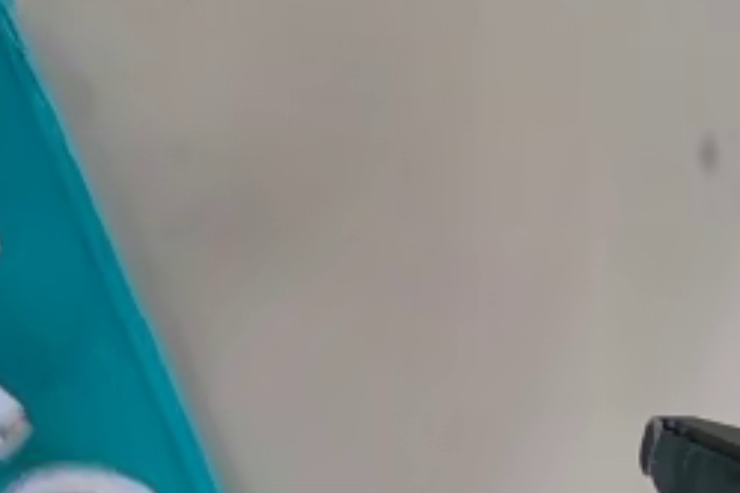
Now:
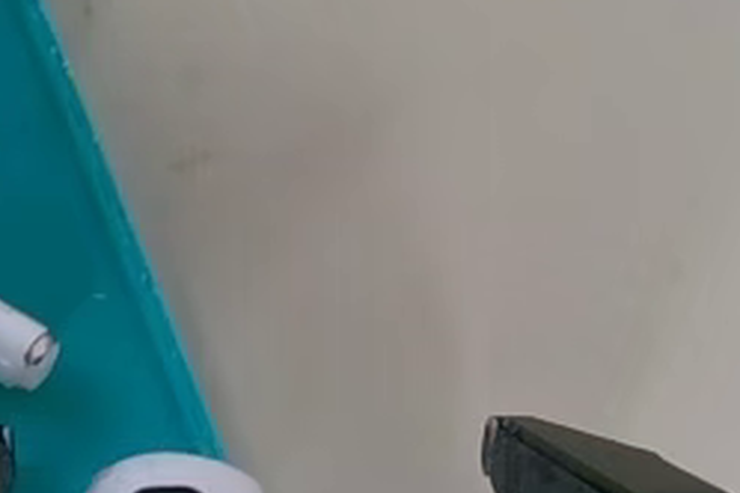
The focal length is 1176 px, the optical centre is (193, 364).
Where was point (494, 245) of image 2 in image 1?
[458, 293]
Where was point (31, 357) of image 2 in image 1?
moved
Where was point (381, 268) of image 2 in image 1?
[357, 317]
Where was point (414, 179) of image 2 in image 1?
[384, 236]
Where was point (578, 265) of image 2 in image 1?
[533, 310]
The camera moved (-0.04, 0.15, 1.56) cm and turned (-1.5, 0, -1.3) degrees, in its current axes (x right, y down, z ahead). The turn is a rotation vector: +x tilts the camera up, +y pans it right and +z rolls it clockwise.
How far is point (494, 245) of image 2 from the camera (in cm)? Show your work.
Same point in image 1: (458, 293)
Lens distortion: small
With the camera's turn undone = (458, 293) rotated by (1.5, 0, 1.3) degrees = (460, 268)
Parallax in x = 460 − 494 = -34 px
Pixels from centre = 460 − 193 = 267 px
Depth = (focal length × move right − pixels from centre × move ahead) ÷ parallax = (1176 × (-0.04) − 267 × 1.56) ÷ (-34) = (-47.04 − 416.52) ÷ (-34) = -463.56 ÷ (-34) = 13.6 cm
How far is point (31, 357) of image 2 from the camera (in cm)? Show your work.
Same point in image 1: it moved, so can't triangulate
Depth by eye ≈ 11.8 cm
